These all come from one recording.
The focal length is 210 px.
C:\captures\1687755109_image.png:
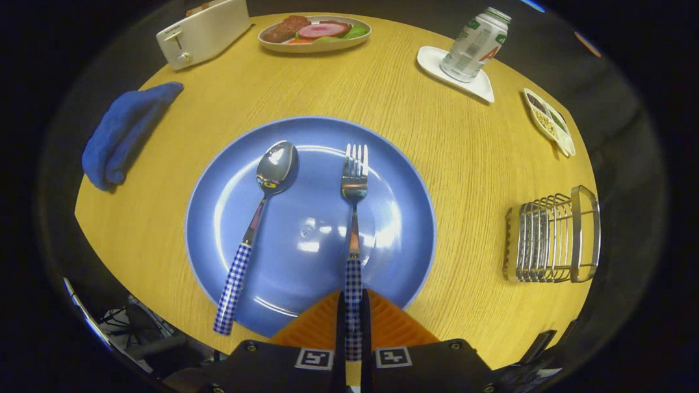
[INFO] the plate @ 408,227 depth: 17.1 centimetres.
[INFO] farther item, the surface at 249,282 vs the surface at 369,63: The surface at 369,63.
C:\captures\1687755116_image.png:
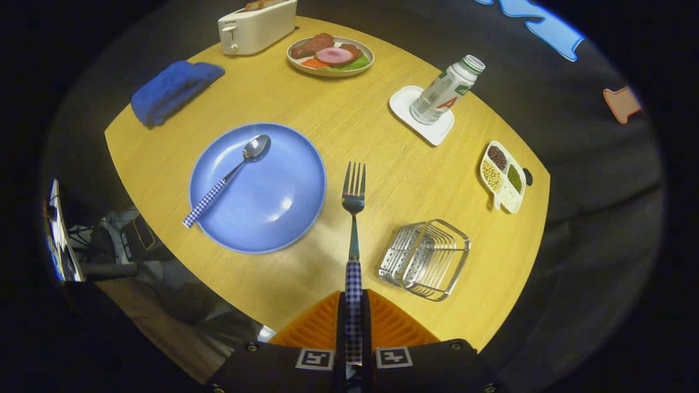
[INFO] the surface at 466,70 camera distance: 23.3 centimetres.
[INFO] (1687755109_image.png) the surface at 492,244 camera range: 18.4 centimetres.
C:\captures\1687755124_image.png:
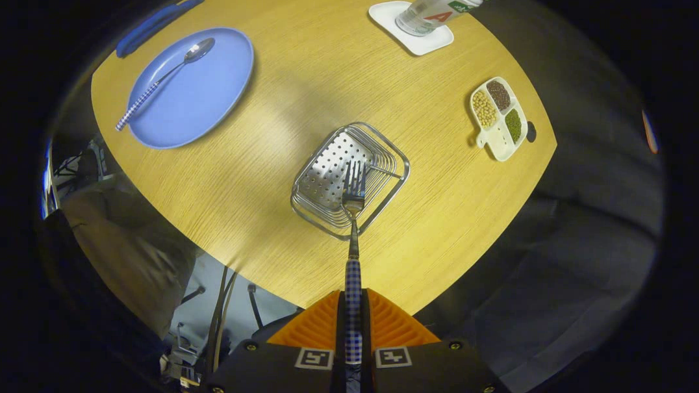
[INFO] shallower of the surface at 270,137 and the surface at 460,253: The surface at 270,137.
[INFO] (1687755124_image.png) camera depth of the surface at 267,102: 22.9 centimetres.
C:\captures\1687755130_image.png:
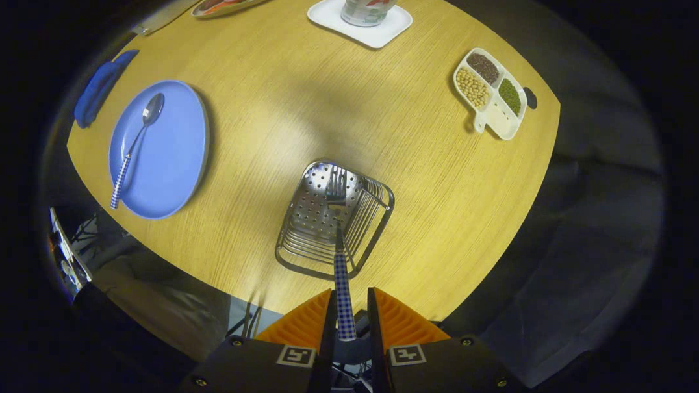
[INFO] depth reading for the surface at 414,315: 9.6 centimetres.
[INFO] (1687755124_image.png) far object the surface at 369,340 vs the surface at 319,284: The surface at 319,284.
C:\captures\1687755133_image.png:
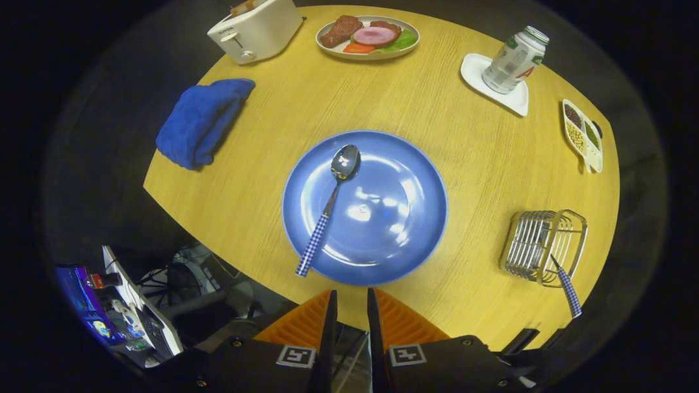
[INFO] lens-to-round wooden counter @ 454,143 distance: 26.9 centimetres.
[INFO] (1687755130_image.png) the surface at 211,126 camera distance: 21.4 centimetres.
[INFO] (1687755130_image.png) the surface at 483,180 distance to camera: 28.5 centimetres.
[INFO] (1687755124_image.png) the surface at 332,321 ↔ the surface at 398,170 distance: 24.3 centimetres.
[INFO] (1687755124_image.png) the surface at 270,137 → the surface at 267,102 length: 5.3 centimetres.
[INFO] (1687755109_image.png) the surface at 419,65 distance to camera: 26.3 centimetres.
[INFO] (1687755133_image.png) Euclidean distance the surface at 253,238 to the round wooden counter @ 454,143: 33.5 centimetres.
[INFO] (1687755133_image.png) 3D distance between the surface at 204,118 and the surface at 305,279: 33.2 centimetres.
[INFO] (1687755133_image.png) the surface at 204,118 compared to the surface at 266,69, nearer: The surface at 204,118.
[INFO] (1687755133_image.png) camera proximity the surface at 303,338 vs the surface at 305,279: The surface at 303,338.
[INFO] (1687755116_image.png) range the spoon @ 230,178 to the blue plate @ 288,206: 10.4 centimetres.
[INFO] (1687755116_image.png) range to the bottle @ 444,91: 29.2 centimetres.
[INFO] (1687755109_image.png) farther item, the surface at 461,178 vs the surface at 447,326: The surface at 461,178.
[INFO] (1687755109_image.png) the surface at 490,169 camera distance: 21.4 centimetres.
